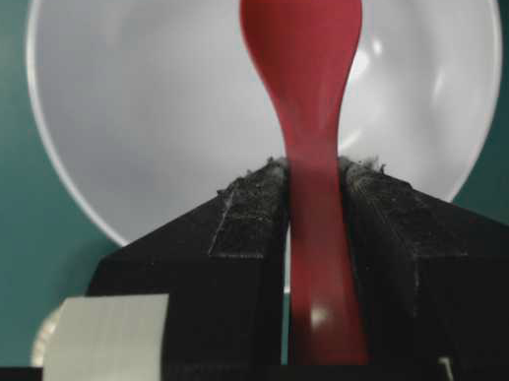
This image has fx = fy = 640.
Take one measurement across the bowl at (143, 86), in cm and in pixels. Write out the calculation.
True span ≈ 15.2 cm
Opposite edges: (28, 76), (500, 76)
Apparent span = 500 - 28 = 472 px
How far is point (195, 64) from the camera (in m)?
0.259
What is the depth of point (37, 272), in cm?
29.1
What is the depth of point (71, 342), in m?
0.074
